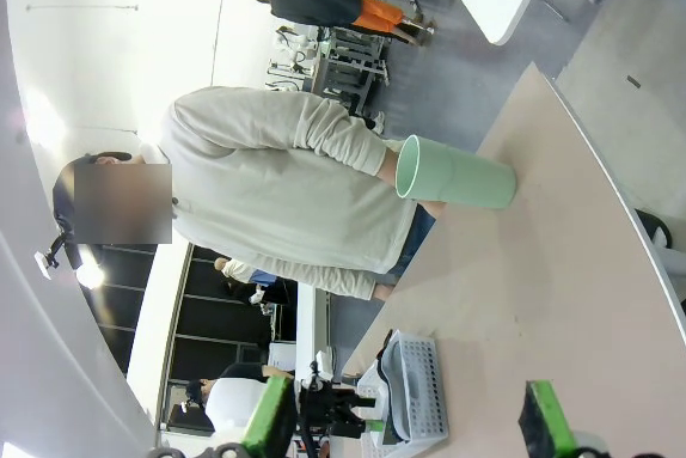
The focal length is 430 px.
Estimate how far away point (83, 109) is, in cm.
423.3
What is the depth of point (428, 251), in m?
0.871
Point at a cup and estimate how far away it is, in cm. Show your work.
Location: (460, 179)
Edge pixels: (396, 164), (516, 189)
Span in the image = sqrt((516 - 396)^2 + (189 - 164)^2) = 123 px
Physical span: about 17.3 cm
Depth = focal length * physical span / span in the image = 430 * 17.3 / 123 = 60.5 cm
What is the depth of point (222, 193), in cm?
90.2
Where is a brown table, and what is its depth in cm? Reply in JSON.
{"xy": [562, 294], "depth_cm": 47.6}
